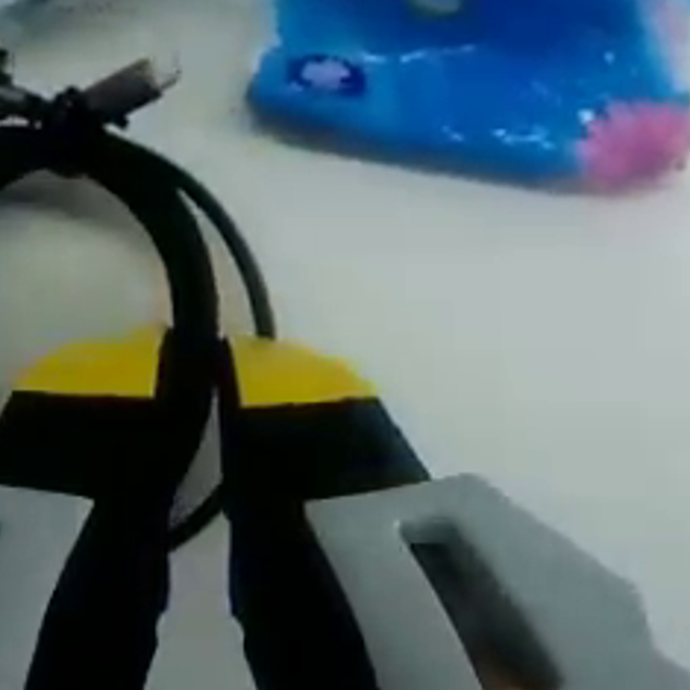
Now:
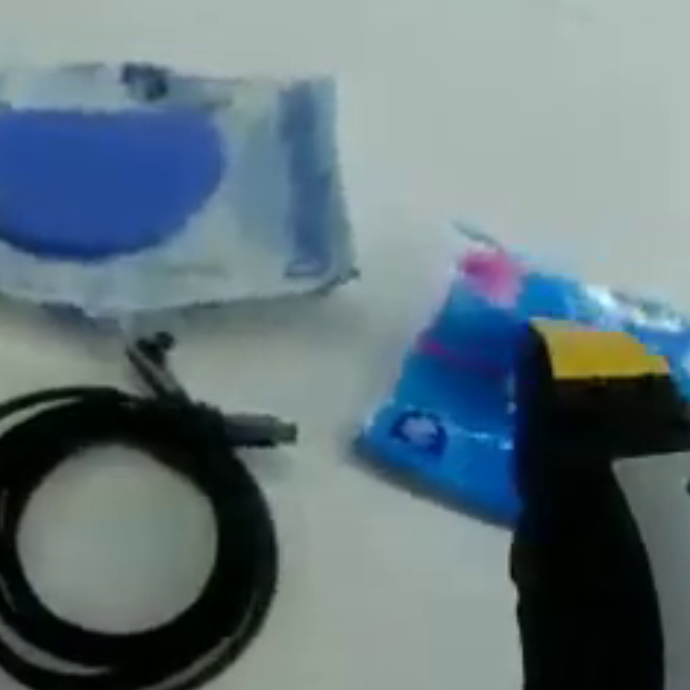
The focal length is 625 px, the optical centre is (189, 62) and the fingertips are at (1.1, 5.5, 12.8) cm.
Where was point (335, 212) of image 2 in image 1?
out of view
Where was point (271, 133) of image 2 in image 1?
out of view
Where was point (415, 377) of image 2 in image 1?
[296, 9]
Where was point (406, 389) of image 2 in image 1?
[290, 24]
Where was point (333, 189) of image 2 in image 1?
out of view
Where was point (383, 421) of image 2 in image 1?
[273, 66]
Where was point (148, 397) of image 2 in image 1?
out of view
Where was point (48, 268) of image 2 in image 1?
out of view
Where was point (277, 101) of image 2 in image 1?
out of view
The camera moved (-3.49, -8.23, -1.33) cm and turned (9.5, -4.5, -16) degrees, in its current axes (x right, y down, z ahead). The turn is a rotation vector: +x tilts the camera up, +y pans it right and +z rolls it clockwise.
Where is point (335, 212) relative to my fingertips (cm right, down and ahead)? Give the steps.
In image 1: out of view, so can't triangulate
Depth by eye ≈ 21.4 cm
Right of the camera ≈ 5.2 cm
Down from the camera ≈ 5.3 cm
Offset = (right, down, depth) − fingertips = (5.2, 5.3, 21.4) − (1.1, 5.5, 12.8) = (4.1, -0.2, 8.6) cm
Between the fingers? no
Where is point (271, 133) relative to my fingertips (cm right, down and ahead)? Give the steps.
In image 1: out of view, so can't triangulate
Depth by eye ≈ 25.9 cm
Right of the camera = (x − centre x) × depth ÷ focal length = (271 − 189) × 25.9 ÷ 625 = 3.4 cm
Down from the camera = (y − centre y) × depth ÷ focal length = (133 − 62) × 25.9 ÷ 625 = 2.9 cm
Offset = (right, down, depth) − fingertips = (3.4, 2.9, 25.9) − (1.1, 5.5, 12.8) = (2.3, -2.6, 13.1) cm
Between the fingers? no
